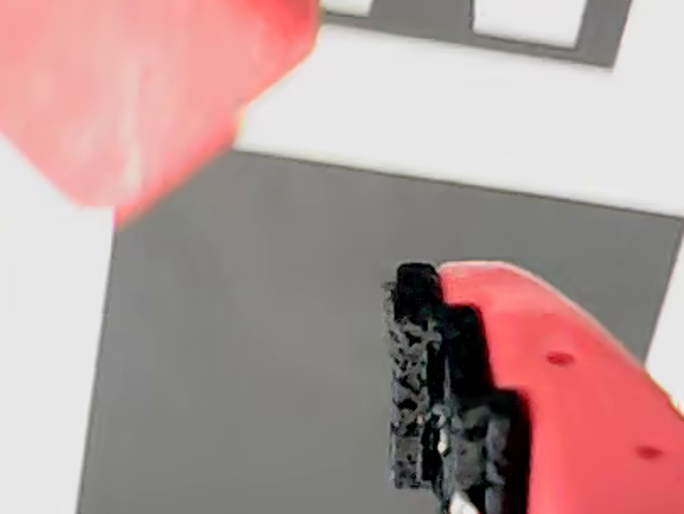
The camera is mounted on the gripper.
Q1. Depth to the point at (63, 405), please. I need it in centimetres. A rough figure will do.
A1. 17 cm.

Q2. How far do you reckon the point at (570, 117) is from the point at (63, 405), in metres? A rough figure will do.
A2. 0.09 m.

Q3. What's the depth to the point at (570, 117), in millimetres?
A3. 152 mm.

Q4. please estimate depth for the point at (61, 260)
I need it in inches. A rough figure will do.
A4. 6 in.

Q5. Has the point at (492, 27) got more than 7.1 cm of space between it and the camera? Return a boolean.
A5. True

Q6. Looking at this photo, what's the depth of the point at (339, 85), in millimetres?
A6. 152 mm.

